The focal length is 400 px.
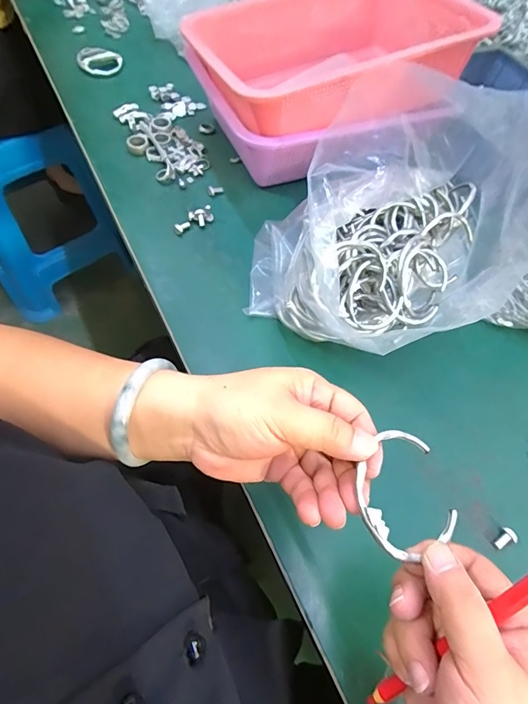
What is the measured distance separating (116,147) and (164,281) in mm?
219

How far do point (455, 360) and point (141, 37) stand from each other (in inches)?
27.18

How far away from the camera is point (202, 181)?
0.488 meters

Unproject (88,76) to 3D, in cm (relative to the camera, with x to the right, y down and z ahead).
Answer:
(-24.9, -39.2, 58.5)

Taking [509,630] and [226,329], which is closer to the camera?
[509,630]

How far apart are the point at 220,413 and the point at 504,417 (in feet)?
0.974

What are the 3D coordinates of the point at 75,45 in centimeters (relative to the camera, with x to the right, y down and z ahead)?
(-28.6, -46.5, 62.4)

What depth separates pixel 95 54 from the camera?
58.5cm

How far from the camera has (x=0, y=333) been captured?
0.282 m

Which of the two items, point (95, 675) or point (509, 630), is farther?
point (509, 630)

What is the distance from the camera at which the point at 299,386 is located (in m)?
0.233

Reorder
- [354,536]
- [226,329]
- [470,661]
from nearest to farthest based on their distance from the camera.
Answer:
[470,661], [354,536], [226,329]

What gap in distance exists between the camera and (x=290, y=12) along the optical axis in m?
0.512

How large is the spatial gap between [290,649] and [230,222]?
1.367ft

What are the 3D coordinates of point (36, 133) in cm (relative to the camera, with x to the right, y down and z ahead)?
(-49.1, -47.0, 88.9)

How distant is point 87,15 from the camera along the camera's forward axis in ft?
2.163

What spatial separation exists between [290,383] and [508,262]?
28.2 centimetres

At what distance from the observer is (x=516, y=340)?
0.410m

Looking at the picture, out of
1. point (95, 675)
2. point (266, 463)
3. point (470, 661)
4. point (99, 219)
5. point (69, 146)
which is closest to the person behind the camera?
point (95, 675)

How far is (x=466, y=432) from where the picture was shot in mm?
360

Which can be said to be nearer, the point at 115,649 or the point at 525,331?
the point at 115,649

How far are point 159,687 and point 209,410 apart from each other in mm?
115

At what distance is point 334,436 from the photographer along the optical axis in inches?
8.26
